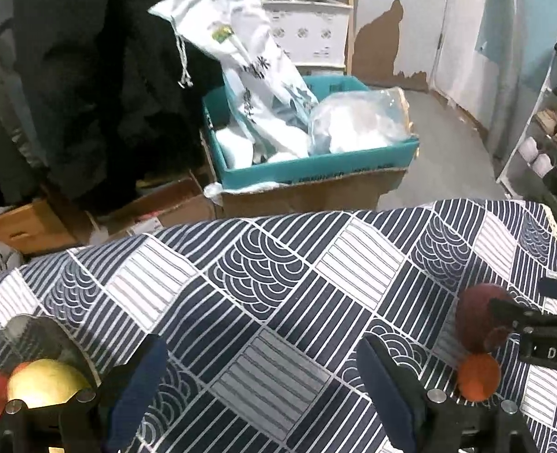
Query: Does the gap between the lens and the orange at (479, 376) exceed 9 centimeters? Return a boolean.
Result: true
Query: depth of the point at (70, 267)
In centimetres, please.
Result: 24.9 centimeters
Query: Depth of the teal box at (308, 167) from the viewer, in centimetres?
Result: 41.2 centimeters
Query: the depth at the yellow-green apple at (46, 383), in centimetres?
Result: 13.1 centimeters
